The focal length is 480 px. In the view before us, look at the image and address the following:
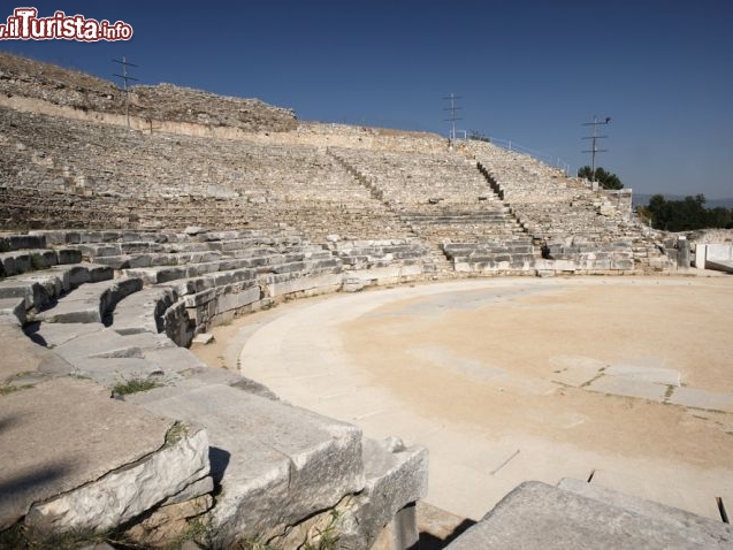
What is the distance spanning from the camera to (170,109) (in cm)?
2317

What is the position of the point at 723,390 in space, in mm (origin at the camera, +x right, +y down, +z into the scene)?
(3669, 1188, 4836)

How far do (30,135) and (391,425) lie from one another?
56.0 feet

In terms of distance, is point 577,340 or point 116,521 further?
point 577,340

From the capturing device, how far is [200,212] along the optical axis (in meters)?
14.5

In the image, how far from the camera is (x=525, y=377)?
5355mm

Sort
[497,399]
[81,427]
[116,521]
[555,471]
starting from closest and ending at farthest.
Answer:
1. [116,521]
2. [81,427]
3. [555,471]
4. [497,399]

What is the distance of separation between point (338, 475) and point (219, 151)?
21.0m

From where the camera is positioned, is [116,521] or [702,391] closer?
[116,521]

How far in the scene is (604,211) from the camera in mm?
20259

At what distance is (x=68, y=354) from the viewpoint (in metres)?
3.77

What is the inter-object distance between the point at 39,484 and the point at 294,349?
17.9 ft

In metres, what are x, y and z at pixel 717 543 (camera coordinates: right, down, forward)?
(1.22, 0.94, 1.64)

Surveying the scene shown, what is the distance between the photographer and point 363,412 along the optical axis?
14.7 ft

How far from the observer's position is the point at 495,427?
4.06 metres

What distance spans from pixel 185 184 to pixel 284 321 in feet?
32.5

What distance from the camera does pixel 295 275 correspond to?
1210 centimetres

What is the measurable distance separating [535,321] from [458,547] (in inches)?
288

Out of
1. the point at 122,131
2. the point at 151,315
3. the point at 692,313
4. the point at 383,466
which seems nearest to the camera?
the point at 383,466

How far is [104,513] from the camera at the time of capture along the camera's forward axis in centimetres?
151

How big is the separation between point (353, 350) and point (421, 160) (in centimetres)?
2089

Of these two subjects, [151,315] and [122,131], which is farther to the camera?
[122,131]

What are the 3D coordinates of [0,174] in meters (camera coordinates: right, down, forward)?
(-9.19, -2.53, 12.12)
